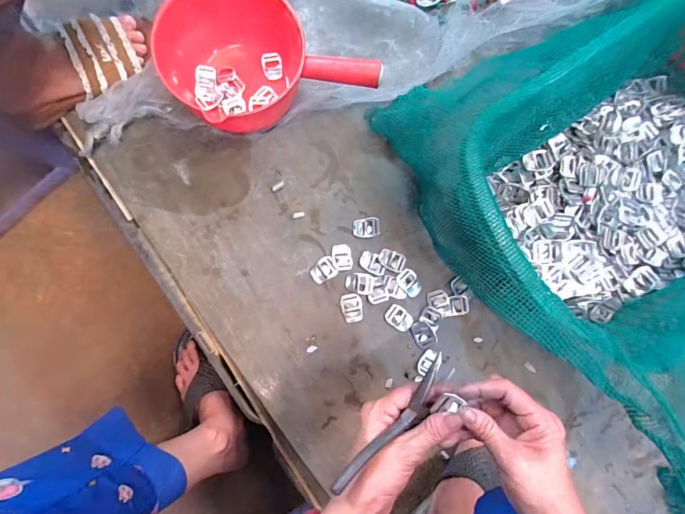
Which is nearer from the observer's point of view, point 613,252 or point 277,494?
point 613,252

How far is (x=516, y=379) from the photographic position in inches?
20.36

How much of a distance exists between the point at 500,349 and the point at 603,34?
403mm

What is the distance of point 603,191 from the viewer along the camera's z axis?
46.7 cm

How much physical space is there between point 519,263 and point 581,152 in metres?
0.222

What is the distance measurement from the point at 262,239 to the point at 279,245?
25 millimetres

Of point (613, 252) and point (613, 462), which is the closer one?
point (613, 252)

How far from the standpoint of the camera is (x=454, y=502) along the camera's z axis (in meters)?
0.425

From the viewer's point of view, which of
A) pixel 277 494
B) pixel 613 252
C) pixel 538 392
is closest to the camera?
pixel 613 252

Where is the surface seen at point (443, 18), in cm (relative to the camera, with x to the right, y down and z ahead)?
(15.7, -37.2, 55.6)

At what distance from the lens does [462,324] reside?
0.519 metres

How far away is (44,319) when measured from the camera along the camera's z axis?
622mm

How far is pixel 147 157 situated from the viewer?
1.696ft

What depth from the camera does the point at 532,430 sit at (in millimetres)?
283

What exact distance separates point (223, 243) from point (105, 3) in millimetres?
413

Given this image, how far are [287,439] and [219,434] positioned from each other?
11.1cm

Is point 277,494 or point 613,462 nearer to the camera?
point 613,462

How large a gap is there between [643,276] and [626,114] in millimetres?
221

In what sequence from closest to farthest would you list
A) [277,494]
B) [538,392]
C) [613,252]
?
[613,252], [538,392], [277,494]

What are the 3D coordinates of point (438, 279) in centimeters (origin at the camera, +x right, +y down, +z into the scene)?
(14.1, 3.3, 52.2)

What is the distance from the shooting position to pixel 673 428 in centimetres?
33.6

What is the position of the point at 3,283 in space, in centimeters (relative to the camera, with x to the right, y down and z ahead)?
(-59.7, 4.7, 62.8)

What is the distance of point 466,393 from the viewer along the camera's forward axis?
0.986 ft
